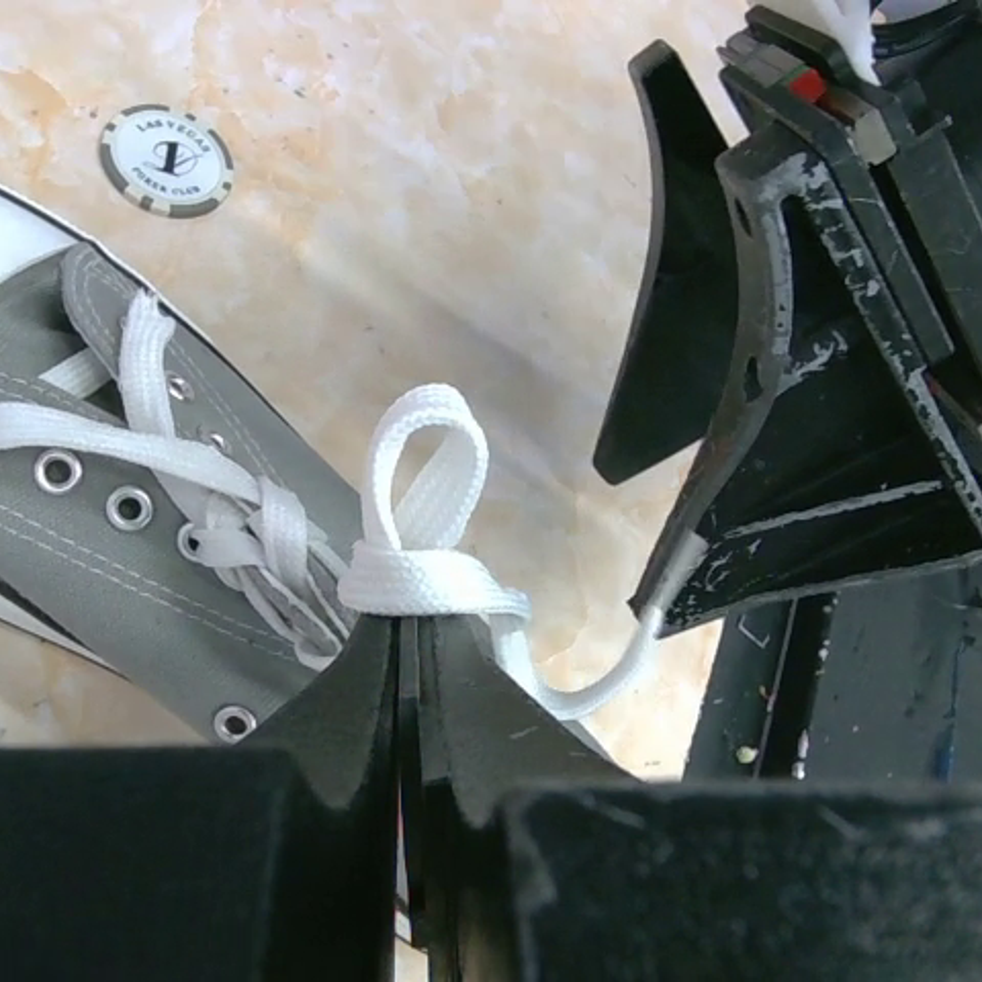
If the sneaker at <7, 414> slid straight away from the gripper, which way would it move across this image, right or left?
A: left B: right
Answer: A
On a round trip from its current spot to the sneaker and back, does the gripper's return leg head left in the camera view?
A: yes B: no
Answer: B
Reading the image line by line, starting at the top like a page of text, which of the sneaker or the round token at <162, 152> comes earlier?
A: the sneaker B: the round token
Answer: B
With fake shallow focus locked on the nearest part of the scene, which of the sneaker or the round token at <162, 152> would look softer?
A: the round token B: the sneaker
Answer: A
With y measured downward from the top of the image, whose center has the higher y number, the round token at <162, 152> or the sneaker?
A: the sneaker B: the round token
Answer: A
